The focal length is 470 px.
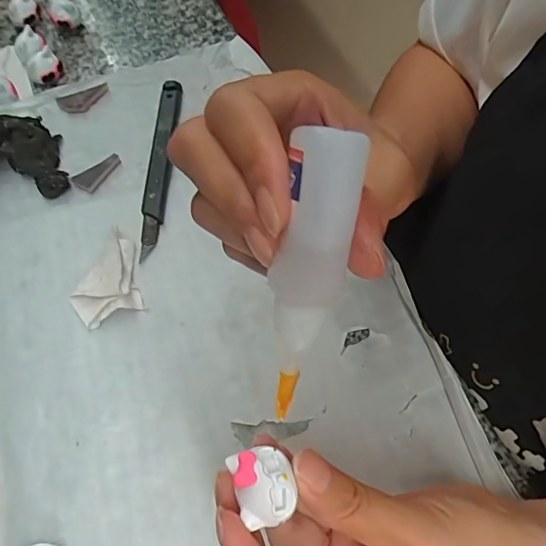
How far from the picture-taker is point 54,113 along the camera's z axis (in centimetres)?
35.1

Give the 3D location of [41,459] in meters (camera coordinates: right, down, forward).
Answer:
(-0.122, 0.098, 0.250)

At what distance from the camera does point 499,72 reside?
222mm

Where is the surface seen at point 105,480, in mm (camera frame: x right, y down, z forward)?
(-86, 107, 244)

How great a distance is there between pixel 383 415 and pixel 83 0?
0.42m

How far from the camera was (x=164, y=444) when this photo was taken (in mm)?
252

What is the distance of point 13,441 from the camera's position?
254 millimetres

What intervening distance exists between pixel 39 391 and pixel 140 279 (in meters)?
0.08

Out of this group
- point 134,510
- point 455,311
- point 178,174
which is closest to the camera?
point 134,510

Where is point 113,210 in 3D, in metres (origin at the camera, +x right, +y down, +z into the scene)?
(-0.106, -0.042, 0.314)

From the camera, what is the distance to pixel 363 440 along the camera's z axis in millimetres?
252

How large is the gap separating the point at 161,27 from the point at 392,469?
375mm

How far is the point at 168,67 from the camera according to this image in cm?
36.9

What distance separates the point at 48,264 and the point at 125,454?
131mm

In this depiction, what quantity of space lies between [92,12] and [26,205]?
0.644ft

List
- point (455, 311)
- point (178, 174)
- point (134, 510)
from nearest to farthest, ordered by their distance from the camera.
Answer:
point (134, 510) < point (455, 311) < point (178, 174)

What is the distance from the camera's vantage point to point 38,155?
1.071 ft

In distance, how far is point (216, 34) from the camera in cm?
38.8

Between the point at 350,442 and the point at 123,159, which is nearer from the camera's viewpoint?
the point at 350,442

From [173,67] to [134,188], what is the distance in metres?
0.11

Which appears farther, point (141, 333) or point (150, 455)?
point (141, 333)

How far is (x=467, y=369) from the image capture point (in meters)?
0.27

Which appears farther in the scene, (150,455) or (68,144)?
(68,144)
